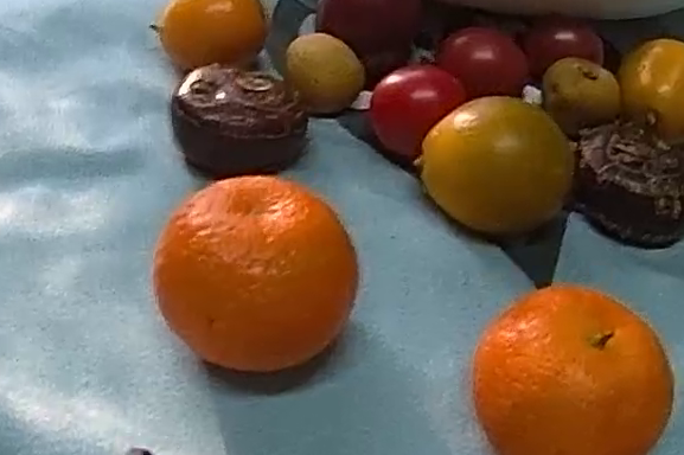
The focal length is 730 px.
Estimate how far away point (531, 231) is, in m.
0.209
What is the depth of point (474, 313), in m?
0.187
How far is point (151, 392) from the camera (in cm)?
15.8
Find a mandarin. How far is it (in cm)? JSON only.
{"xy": [574, 385], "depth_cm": 13.9}
